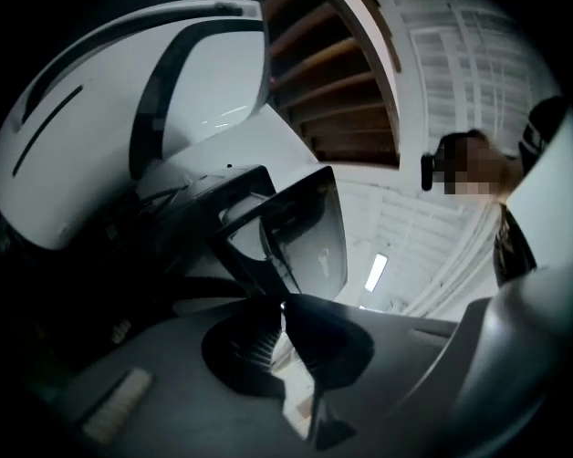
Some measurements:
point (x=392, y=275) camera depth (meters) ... 2.43
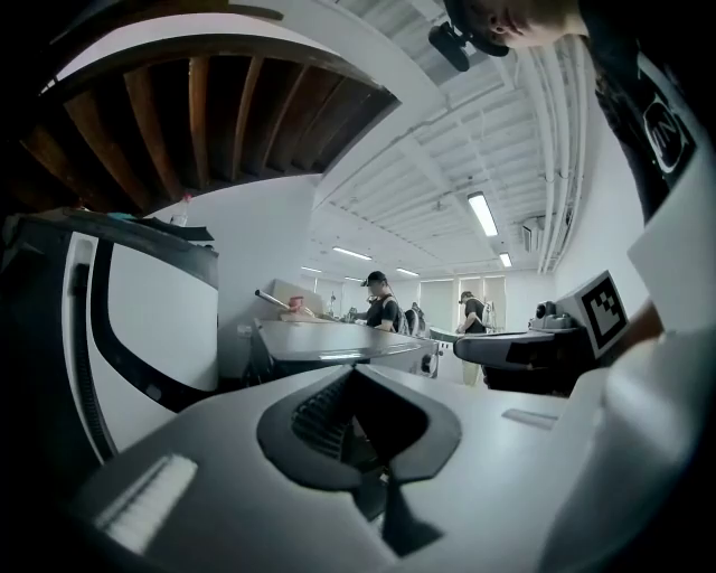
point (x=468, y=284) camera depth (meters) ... 5.14
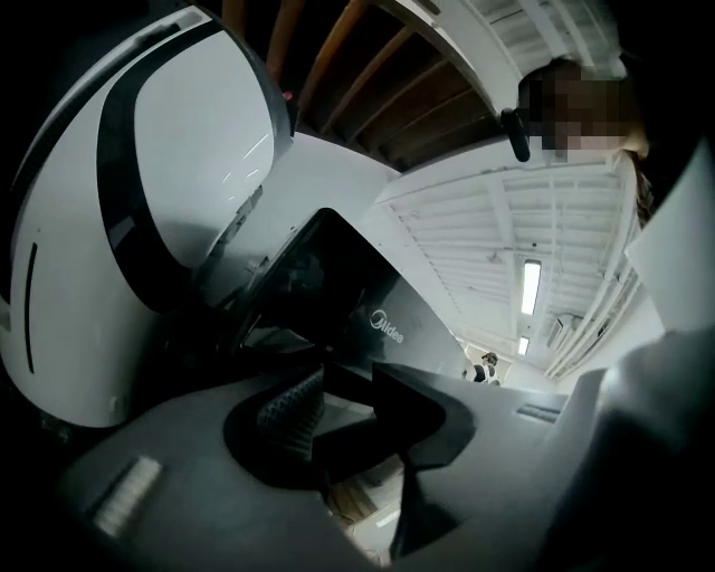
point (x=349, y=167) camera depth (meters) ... 1.57
